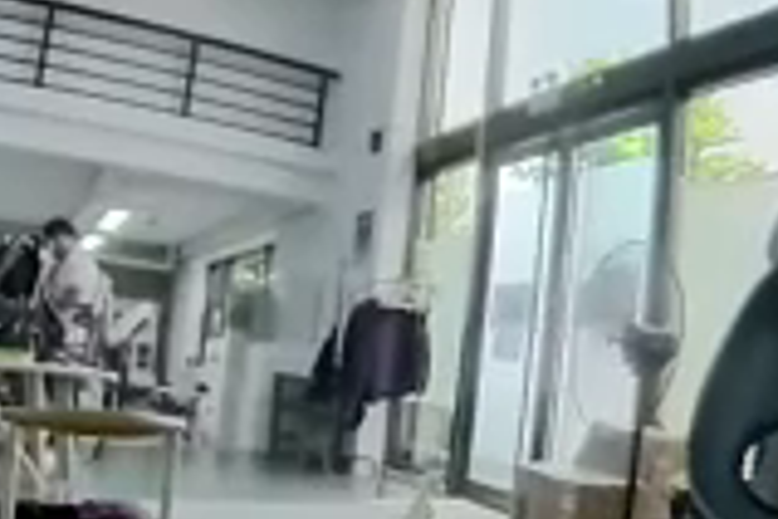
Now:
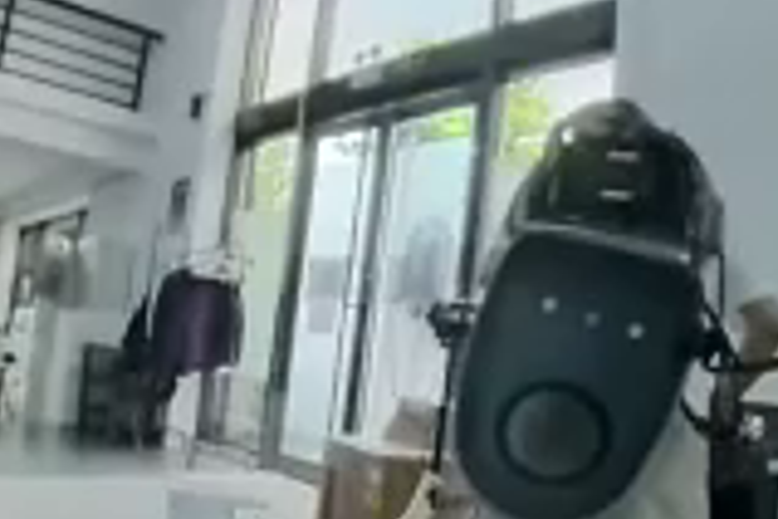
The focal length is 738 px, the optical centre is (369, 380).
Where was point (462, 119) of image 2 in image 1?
[643, 139]
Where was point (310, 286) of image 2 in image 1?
[496, 313]
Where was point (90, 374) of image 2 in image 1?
[281, 403]
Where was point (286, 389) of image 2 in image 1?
[473, 416]
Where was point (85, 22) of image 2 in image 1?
[264, 65]
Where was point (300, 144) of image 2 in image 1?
[480, 172]
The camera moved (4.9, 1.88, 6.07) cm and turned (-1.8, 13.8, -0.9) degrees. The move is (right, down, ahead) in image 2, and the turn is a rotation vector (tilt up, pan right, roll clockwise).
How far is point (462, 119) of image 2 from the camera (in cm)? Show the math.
Same point in image 1: (643, 139)
Lens distortion: too large to triangulate
Depth: about 365.9 cm
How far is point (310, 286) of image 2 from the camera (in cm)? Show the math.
Same point in image 1: (496, 313)
Lens distortion: small
Without the rotation = (496, 313) rotated by (1.8, -13.8, 0.9) degrees = (318, 291)
Parallax in x = 318 - 310 = 8 px, too small to triangulate
Depth: about 447.4 cm
